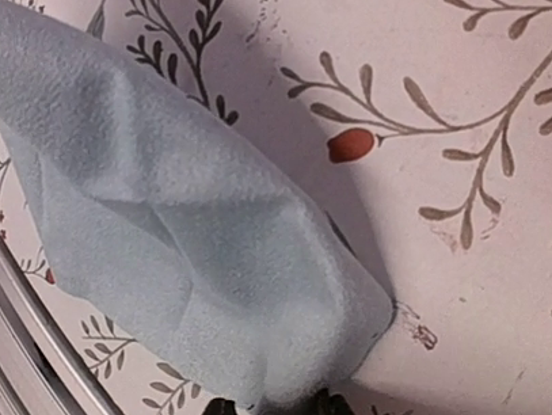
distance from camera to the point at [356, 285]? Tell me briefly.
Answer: Looks like 89 mm.
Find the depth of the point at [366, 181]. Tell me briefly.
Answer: 97 mm.
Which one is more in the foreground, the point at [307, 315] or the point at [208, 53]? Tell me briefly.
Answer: Looks like the point at [307, 315].
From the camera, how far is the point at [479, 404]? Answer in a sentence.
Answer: It's about 85 mm away.
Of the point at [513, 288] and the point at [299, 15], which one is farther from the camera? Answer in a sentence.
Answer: The point at [299, 15] is further.
